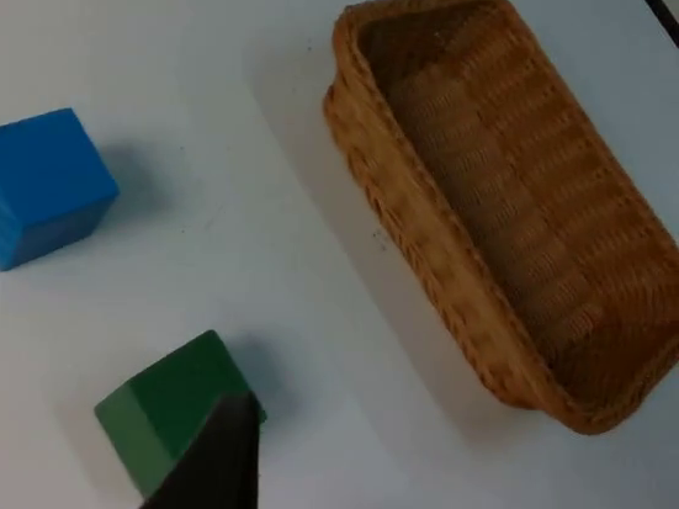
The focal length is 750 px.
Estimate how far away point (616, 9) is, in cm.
80.4
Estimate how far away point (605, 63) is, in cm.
74.0
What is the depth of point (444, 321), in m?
0.483
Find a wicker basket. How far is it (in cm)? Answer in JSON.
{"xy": [494, 190], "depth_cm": 56.2}
